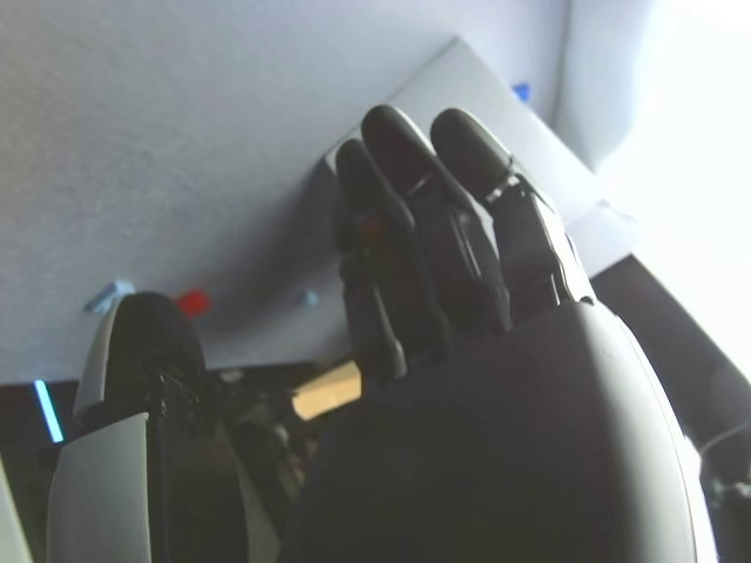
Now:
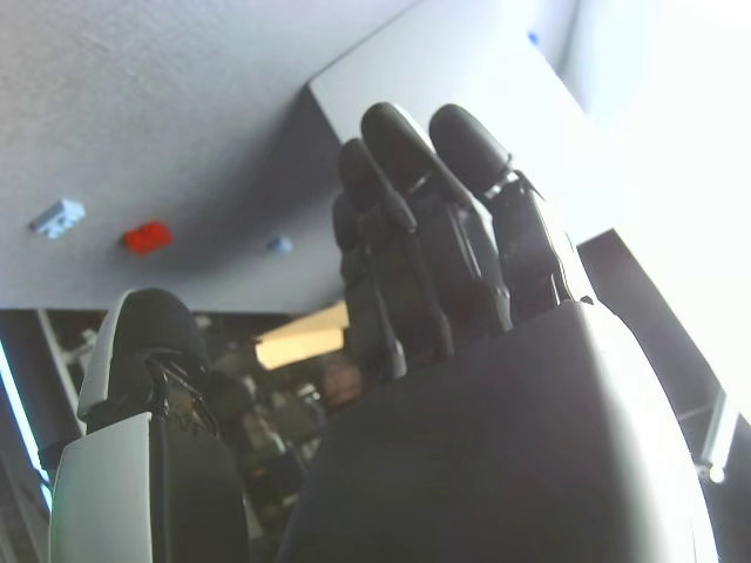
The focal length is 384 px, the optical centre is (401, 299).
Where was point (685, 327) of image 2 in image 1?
[716, 343]
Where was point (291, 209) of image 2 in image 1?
[315, 265]
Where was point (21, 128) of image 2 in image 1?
[82, 226]
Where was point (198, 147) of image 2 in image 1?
[231, 223]
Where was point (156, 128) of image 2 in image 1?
[194, 212]
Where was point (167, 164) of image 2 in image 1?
[204, 241]
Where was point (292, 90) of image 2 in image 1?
[310, 165]
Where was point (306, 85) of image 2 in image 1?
[322, 158]
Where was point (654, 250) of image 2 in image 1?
[671, 268]
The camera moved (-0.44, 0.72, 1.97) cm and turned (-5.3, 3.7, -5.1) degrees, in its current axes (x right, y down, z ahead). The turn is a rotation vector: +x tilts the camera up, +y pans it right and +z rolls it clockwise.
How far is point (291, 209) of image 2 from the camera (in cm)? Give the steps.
Match in image 1: (315, 265)
Lens distortion: small
Without the rotation = (315, 265) rotated by (5.3, -3.7, 5.1) degrees = (292, 219)
Shift in y = 219 - 209 = 10 px
Pixels from centre = 219 - 299 = -80 px
Depth = (focal length * move down - pixels from centre * move ahead) / shift = (384 * 0.72 - (-80) * 1.97) / 10 = (276.48 - (-157.6)) / 10 = 434.08 / 10 = 43.4 cm
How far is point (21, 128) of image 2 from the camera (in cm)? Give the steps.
Match in image 1: (82, 226)
Lens distortion: too large to triangulate
Depth by eye ~ 21.1 cm
